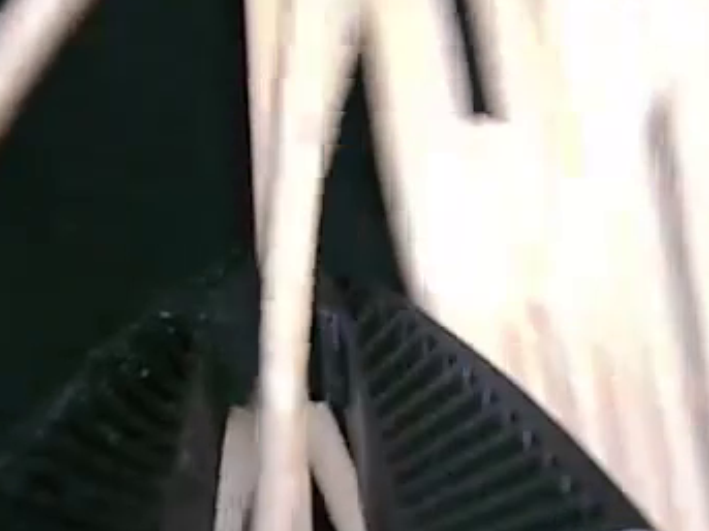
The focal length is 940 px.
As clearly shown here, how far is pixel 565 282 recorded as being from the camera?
0.417ft

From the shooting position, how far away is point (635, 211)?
12.7cm

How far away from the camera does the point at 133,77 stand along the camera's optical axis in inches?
4.87

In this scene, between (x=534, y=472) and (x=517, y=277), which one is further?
(x=517, y=277)

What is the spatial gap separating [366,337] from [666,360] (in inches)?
1.70

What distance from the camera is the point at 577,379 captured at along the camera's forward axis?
0.131 meters

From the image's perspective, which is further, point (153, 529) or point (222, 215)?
point (222, 215)

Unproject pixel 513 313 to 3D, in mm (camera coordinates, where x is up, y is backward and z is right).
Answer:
(-6, -128, 21)

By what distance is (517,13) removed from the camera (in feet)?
0.394

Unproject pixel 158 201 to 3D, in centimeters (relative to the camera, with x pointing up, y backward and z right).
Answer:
(0.9, -12.9, -2.7)

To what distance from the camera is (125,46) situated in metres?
0.122

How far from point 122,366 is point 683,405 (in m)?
0.076

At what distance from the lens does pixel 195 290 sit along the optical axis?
0.411 feet

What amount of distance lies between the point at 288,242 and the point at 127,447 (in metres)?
0.037

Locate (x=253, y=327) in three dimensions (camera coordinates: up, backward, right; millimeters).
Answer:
(-8, -126, -13)

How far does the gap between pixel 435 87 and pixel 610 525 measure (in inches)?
2.28

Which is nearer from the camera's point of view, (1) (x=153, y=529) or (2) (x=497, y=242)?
(1) (x=153, y=529)

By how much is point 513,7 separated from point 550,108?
14 mm

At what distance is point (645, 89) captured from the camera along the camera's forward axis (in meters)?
0.124

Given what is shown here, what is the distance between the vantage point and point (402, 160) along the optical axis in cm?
12.3
